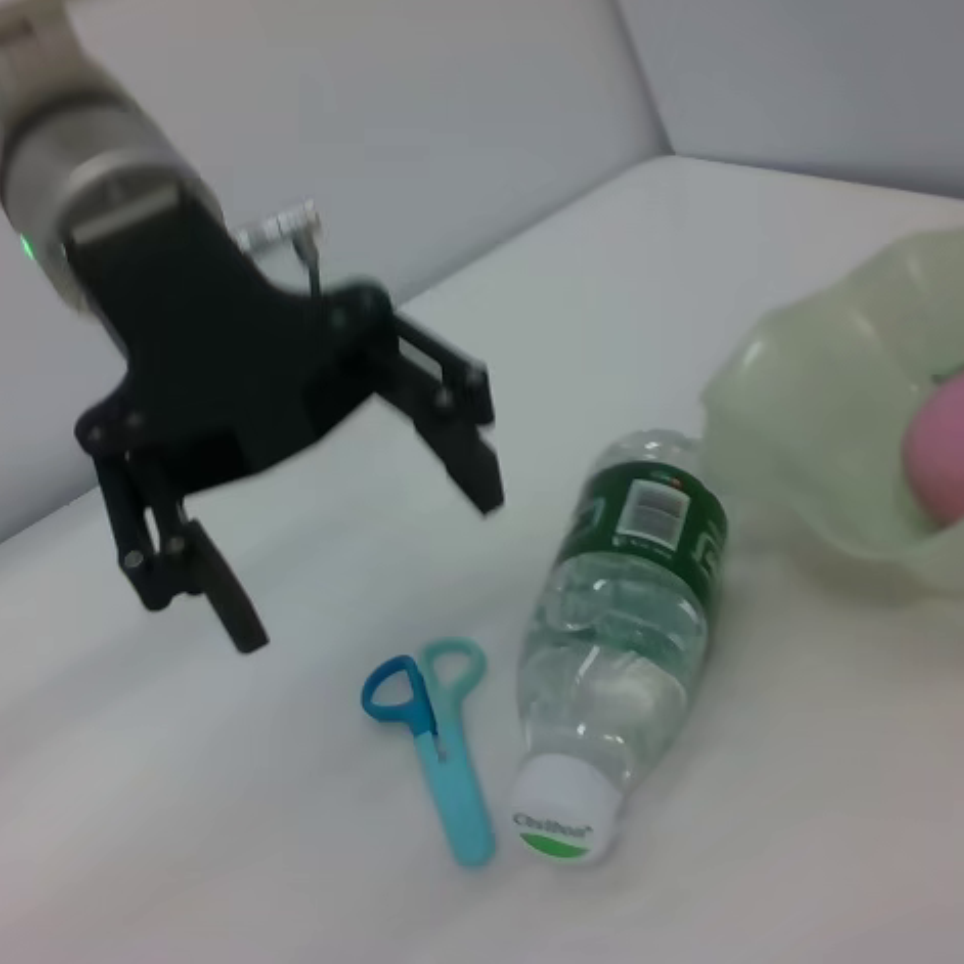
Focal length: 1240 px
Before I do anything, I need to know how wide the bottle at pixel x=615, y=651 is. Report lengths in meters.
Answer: 0.058m
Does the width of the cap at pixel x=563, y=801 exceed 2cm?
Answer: yes
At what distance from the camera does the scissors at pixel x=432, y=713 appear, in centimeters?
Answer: 47.9cm
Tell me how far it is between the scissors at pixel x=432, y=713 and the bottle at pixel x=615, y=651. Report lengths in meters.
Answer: 0.105m
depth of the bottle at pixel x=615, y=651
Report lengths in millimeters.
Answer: 400mm
